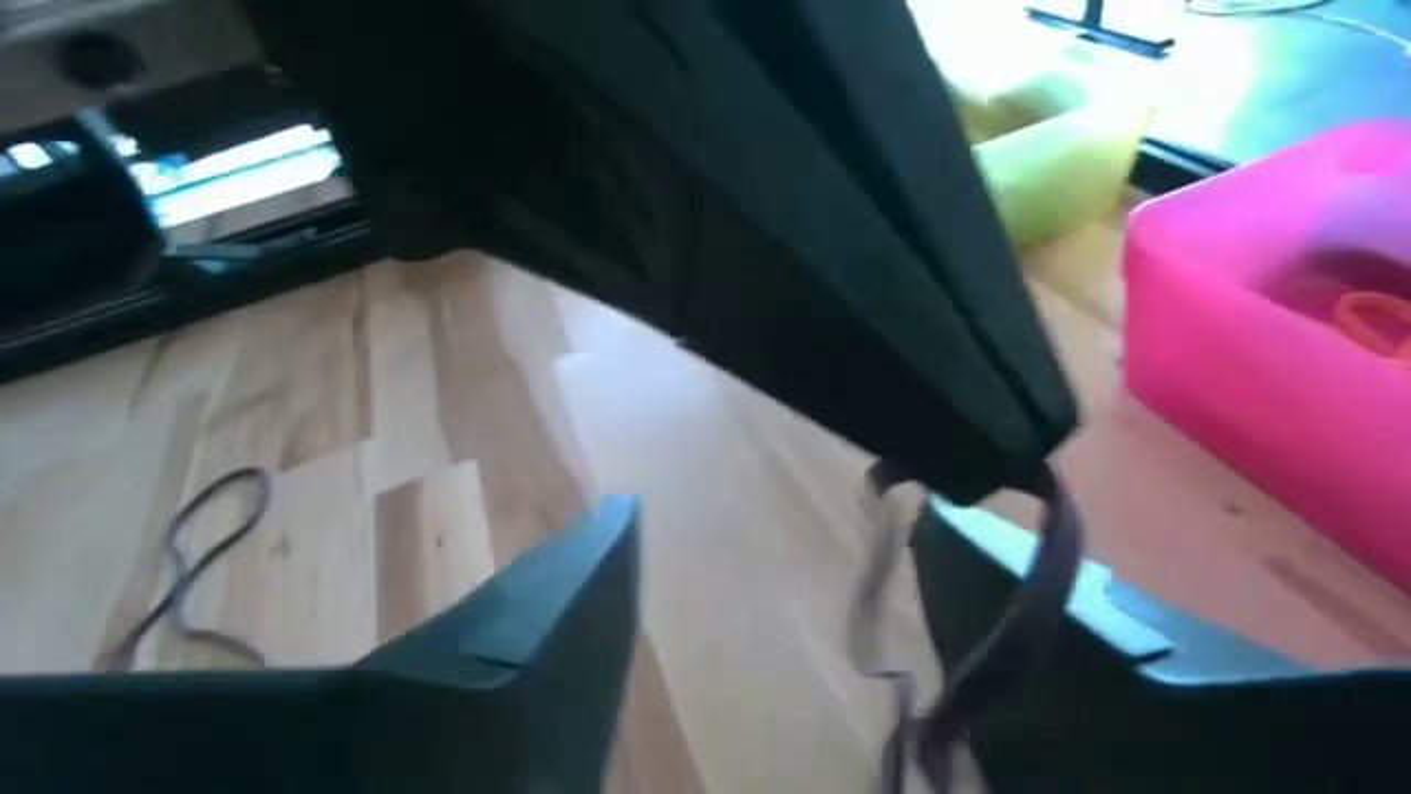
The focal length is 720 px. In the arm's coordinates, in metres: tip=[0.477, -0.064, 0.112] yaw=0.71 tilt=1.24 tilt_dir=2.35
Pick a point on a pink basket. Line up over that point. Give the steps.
Pink basket: at (1282, 239)
Spot straight below the gripper: (788, 520)
Offset right in the picture ≈ 0.198 m
Offset up in the picture ≈ 0.183 m
Picture right, in the arm's axes = (cos(yaw), sin(yaw)) = (cos(0.71), sin(0.71)) = (0.758, 0.652)
Picture up, in the arm's axes = (-sin(yaw), cos(yaw)) = (-0.652, 0.758)
Move = offset right × picture right + offset up × picture up = 0.198 × (0.758, 0.652) + 0.183 × (-0.652, 0.758) = (0.031, 0.268) m
Target = tip + move = (0.477, -0.064) + (0.031, 0.268) = (0.508, 0.204) m
Distance to move = √(0.031² + 0.268²) = 0.270 m
Lined up to begin with (within 0.02 m)? 0.270 ≥ 0.02, so no
